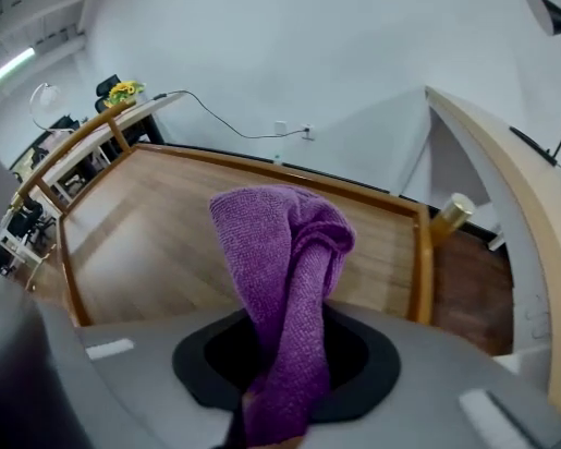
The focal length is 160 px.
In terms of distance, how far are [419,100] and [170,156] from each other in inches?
36.26

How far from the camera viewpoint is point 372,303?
10.4 cm

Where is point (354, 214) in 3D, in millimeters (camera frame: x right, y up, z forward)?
(73, 10, 152)

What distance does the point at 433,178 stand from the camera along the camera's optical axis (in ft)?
2.112

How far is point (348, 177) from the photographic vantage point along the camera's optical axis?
970mm

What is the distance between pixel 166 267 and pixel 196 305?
0.055m

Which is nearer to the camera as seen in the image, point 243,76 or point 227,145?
point 243,76

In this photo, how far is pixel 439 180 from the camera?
62.7cm

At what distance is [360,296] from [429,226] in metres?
0.100

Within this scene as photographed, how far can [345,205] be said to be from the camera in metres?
0.160

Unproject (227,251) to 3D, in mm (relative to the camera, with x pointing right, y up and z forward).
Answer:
(-26, -13, 79)

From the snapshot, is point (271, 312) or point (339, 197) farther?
point (339, 197)

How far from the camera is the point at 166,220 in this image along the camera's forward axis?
0.181 meters

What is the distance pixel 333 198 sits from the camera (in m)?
0.167

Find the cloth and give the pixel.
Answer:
(288, 269)

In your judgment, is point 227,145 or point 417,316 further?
point 227,145

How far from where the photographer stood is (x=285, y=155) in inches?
43.37

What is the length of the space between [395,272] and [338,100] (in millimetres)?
892
